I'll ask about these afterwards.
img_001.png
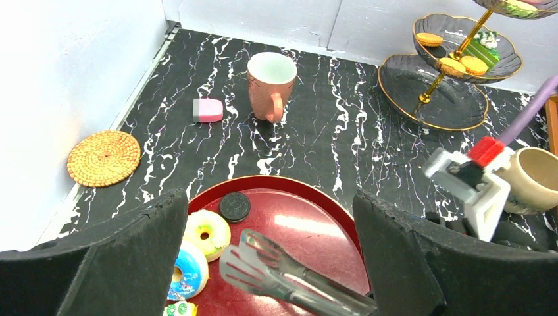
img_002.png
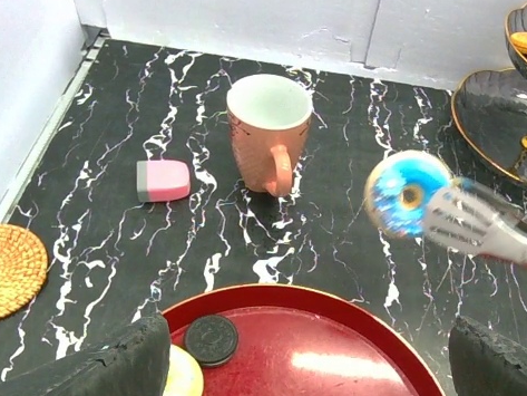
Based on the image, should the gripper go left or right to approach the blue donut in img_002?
Right.
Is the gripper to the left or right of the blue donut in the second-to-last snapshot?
Right.
